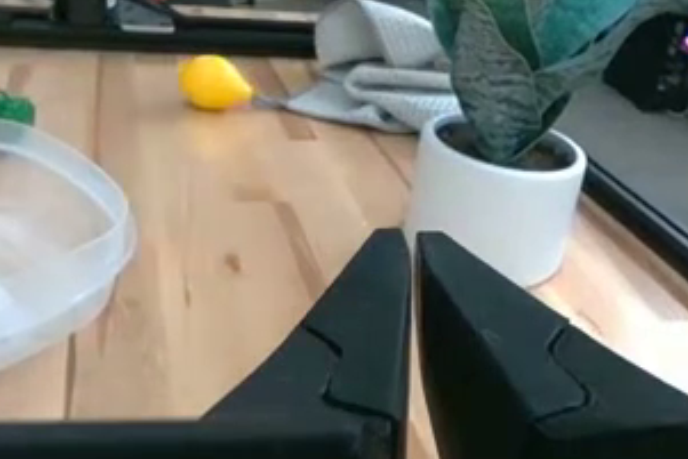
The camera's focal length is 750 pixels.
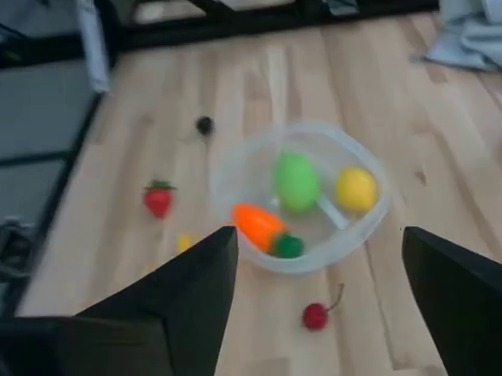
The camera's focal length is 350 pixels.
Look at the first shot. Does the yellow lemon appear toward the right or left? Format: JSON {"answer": "left"}
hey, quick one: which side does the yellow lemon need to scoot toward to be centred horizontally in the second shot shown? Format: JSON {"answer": "left"}
